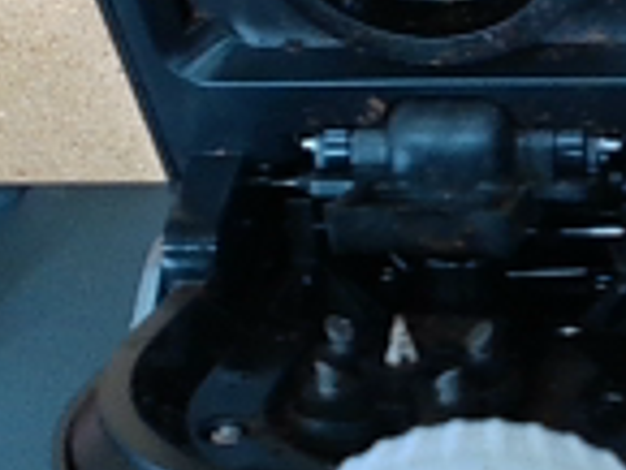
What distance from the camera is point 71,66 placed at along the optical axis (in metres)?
0.64

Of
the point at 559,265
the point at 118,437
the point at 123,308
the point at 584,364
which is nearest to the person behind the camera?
the point at 118,437

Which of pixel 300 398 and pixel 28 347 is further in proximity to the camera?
pixel 28 347

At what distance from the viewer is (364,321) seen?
221 millimetres

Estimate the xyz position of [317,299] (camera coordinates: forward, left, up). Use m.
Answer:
(0.235, -0.001, -0.012)

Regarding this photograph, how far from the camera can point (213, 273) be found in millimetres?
238

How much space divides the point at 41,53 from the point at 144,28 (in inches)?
16.30

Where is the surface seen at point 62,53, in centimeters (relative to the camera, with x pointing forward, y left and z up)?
(63.4, 11.9, 8.6)

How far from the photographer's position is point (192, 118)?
25.2cm

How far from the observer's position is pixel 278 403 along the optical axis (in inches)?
7.95

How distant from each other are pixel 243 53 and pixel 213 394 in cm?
6.9

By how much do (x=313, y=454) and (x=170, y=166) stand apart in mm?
92

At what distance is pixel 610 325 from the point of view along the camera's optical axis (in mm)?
224

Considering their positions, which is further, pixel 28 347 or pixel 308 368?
pixel 28 347

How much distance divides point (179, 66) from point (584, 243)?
81mm

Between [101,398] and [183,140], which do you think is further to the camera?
[183,140]

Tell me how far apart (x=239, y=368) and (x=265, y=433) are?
0.086ft

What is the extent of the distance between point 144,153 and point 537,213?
0.46 metres

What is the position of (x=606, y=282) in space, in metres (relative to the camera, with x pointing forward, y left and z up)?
(0.237, -0.053, -0.009)

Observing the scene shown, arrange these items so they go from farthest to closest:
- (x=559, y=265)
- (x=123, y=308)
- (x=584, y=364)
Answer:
(x=123, y=308) > (x=559, y=265) > (x=584, y=364)

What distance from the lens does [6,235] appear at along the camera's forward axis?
699 millimetres

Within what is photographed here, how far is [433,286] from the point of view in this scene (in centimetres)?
23.0

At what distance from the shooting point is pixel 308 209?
0.827ft
